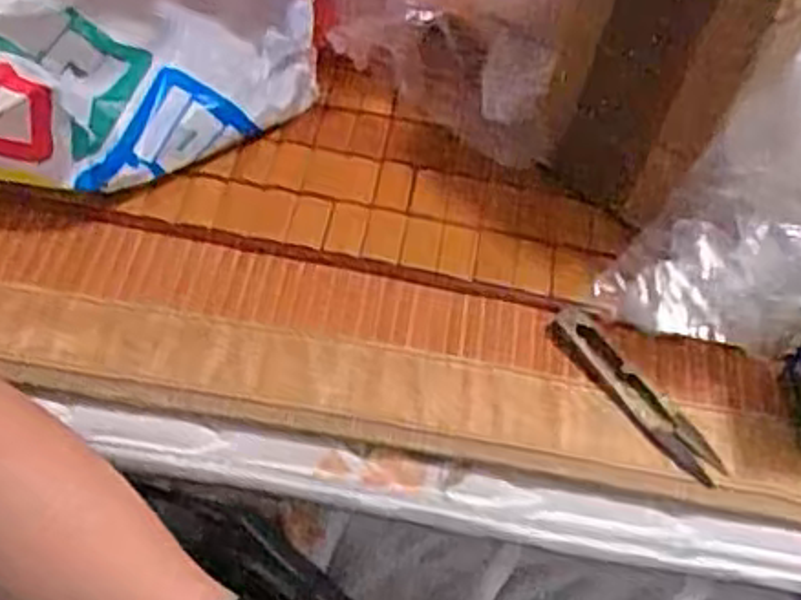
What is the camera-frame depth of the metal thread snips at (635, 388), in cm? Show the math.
Edges: (555, 312), (718, 480)
Actual span parallel to the image plane ≈ 10.8 cm
Span in pixels = √((718 - 555)² + (480 - 312)²) = 234 px
Focal length ≈ 1030 px
Depth = focal length × actual span / span in pixels = 1030 × 10.8 / 234 = 47.5 cm
